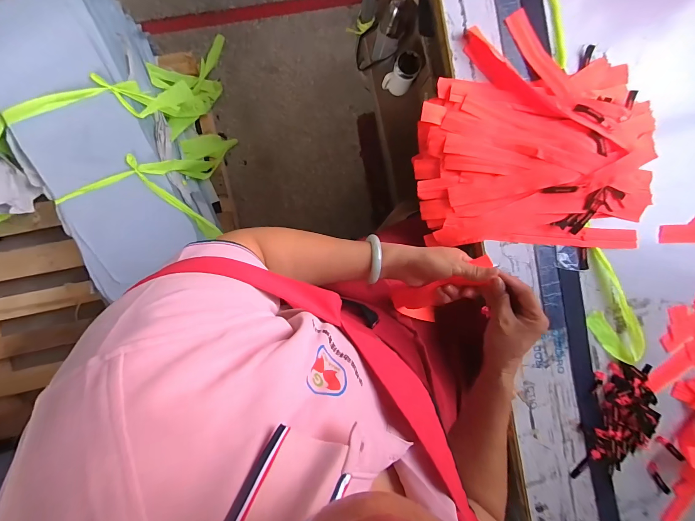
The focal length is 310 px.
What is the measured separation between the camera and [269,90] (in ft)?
3.869

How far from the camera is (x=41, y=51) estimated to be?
85.5 centimetres

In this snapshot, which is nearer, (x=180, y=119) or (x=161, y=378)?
(x=161, y=378)

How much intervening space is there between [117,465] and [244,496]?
0.060 meters

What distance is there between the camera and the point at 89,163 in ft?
2.948

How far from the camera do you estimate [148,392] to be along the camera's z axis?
0.500 feet

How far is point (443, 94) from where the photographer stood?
0.498 m

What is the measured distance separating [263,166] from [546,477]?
1.215m

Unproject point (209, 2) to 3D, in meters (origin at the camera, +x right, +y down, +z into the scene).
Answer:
(-0.499, -0.932, 1.104)

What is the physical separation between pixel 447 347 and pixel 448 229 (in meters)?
0.274

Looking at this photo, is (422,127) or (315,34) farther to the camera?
(315,34)

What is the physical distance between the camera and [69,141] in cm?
87.6

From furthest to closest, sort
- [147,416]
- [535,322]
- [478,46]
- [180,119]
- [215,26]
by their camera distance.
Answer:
[215,26]
[180,119]
[478,46]
[535,322]
[147,416]

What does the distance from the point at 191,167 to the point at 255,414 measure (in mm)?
999

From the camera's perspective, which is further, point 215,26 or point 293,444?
point 215,26

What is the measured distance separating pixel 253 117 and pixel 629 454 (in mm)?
1416

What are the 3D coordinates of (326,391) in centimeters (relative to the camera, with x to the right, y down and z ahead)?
(-1.7, 10.3, 24.0)

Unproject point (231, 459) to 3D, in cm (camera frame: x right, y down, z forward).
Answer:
(-6.0, 10.3, 15.8)

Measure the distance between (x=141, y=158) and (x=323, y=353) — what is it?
3.149 ft

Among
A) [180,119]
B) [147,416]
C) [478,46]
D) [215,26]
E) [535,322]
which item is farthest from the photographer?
[215,26]

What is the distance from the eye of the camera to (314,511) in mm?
164

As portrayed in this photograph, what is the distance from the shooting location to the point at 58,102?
852 millimetres

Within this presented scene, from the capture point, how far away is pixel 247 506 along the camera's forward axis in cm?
15.3
